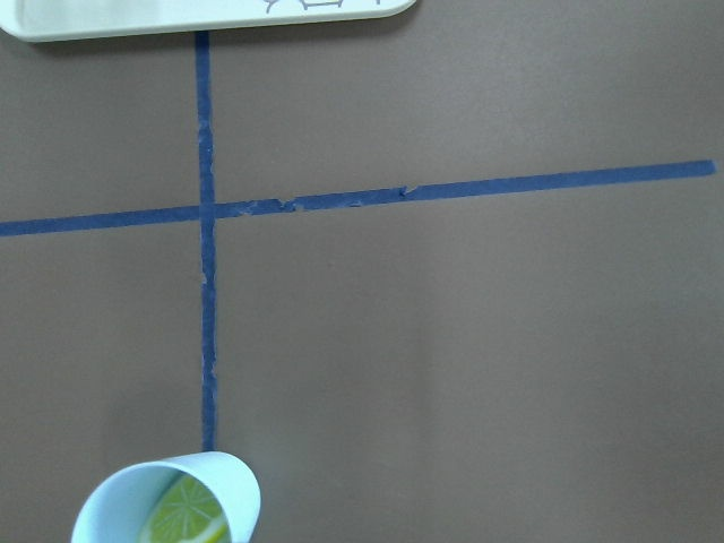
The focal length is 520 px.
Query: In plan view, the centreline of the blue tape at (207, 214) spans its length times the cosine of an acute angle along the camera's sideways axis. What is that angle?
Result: 86°
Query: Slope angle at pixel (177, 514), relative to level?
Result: 27°
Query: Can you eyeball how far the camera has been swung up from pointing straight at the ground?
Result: 9°
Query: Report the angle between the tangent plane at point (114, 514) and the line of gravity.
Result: 13°
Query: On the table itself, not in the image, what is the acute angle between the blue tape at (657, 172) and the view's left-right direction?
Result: 4°
